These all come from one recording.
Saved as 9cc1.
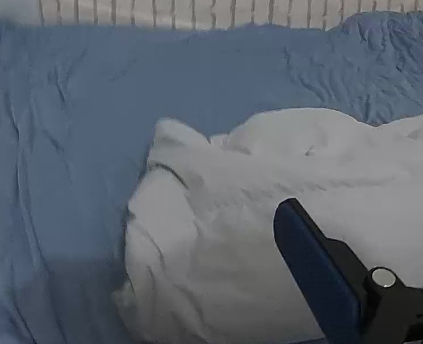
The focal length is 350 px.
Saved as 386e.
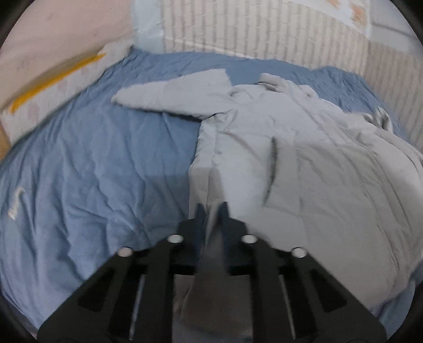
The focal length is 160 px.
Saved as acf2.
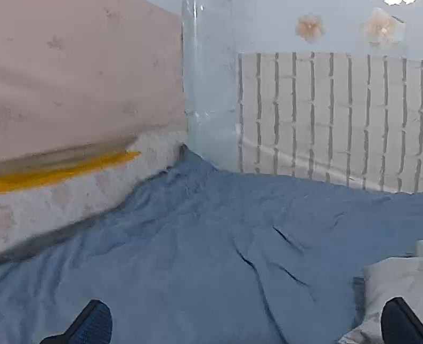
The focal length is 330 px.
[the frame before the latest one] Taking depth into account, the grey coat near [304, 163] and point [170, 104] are 32 cm apart.
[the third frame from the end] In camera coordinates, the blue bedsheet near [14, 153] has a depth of 61 cm.
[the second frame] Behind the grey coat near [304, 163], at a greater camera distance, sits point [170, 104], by 14 cm.
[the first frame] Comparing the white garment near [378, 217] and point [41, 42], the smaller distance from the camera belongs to the white garment near [378, 217].
